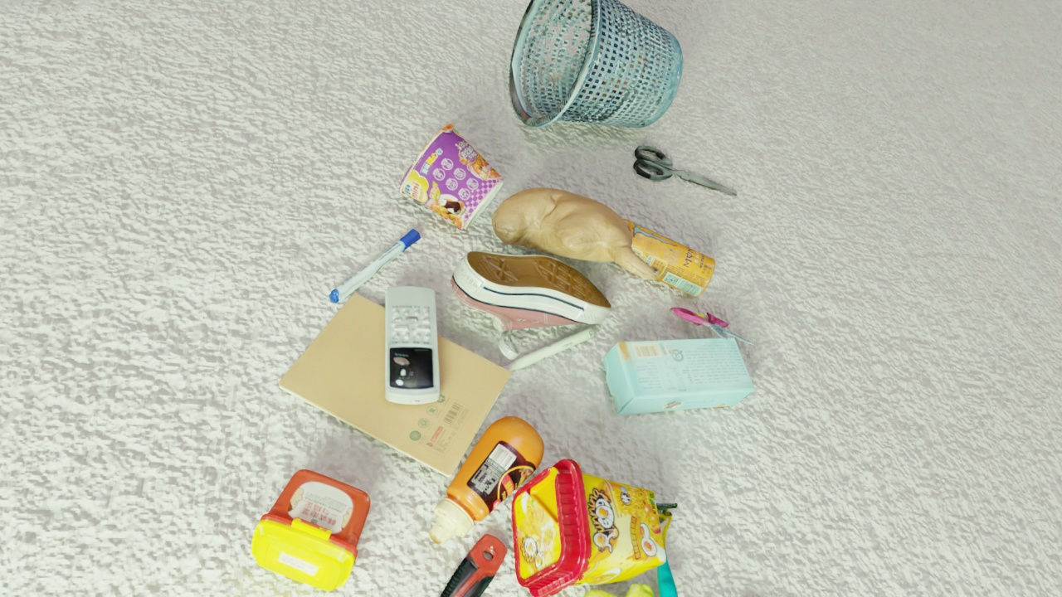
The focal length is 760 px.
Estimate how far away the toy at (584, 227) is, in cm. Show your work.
Opposite edges: (492, 225), (653, 267)
Physical size parallel to the image plane ≈ 20.6 cm
Apparent size = √((653 - 492)² + (267 - 225)²) = 166 px
Distance from the camera = focal length · physical size / apparent size = 760 · 20.6 / 166 = 94.3 cm
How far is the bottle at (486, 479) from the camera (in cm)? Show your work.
Opposite edges: (528, 423), (438, 543)
Physical size parallel to the image plane ≈ 15.3 cm
Apparent size = √((528 - 438)² + (543 - 423)²) = 150 px
Distance from the camera = focal length · physical size / apparent size = 760 · 15.3 / 150 = 77.5 cm
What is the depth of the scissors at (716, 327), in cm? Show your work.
Opposite edges: (672, 307), (753, 343)
Physical size parallel to the image plane ≈ 11.2 cm
Apparent size = √((753 - 672)² + (343 - 307)²) = 89 px
Distance from the camera = focal length · physical size / apparent size = 760 · 11.2 / 89 = 95.6 cm
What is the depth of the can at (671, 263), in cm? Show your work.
Opposite edges: (632, 243), (710, 279)
Physical size parallel to the image plane ≈ 11.7 cm
Apparent size = √((710 - 632)² + (279 - 243)²) = 86 px
Distance from the camera = focal length · physical size / apparent size = 760 · 11.7 / 86 = 103.4 cm
